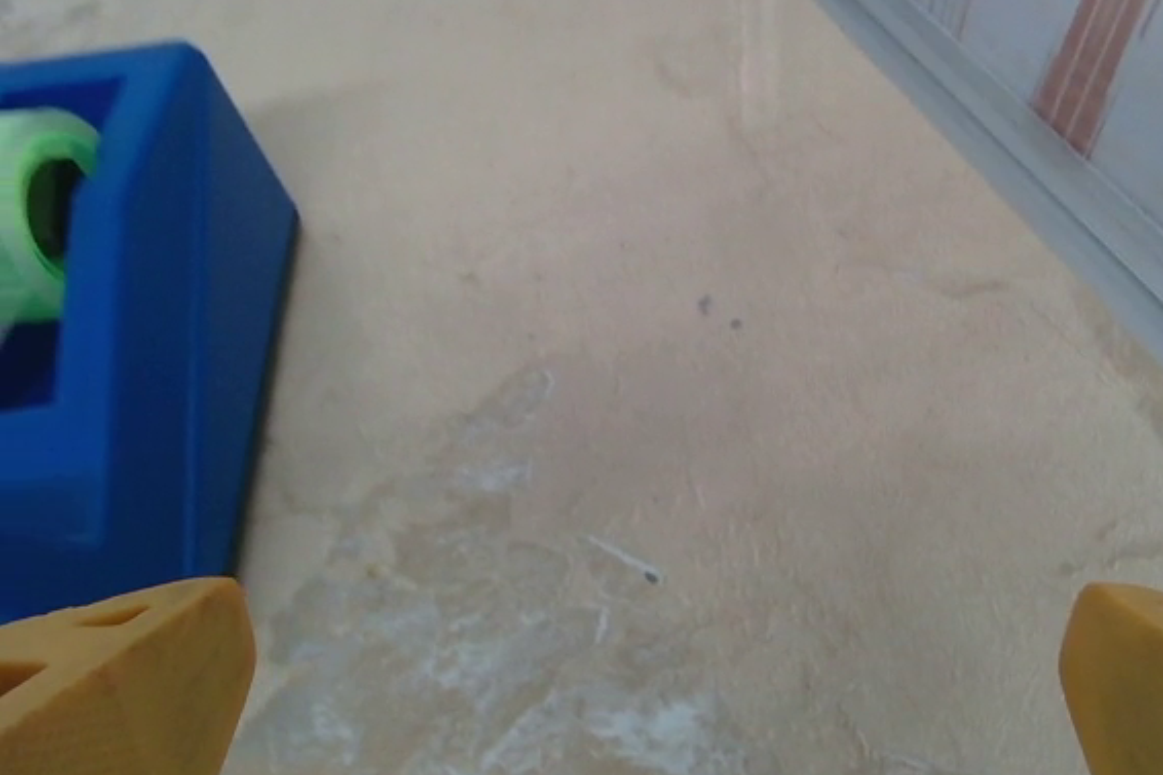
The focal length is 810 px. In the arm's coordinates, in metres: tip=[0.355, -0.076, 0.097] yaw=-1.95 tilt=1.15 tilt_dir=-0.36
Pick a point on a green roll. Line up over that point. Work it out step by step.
Green roll: at (46, 146)
Going straight down, the gripper lands at: (678, 770)
Gap right in the image ≈ -0.129 m
Gap up in the image ≈ 0.103 m
Image right, in the arm's axes = (cos(yaw), sin(yaw)) = (cos(-1.95), sin(-1.95)) = (-0.370, -0.929)
Image up, in the arm's axes = (-sin(yaw), cos(yaw)) = (0.929, -0.370)
Move = gap right * image right + gap up * image up = -0.129 * (-0.370, -0.929) + 0.103 * (0.929, -0.370) = (0.143, 0.082) m
Target = tip + move = (0.355, -0.076) + (0.143, 0.082) = (0.498, 0.006) m
Distance to move = sqrt(0.143^2 + 0.082^2) = 0.165 m
Lined up to begin with (within 0.02 m)? 0.165 >= 0.02, so no
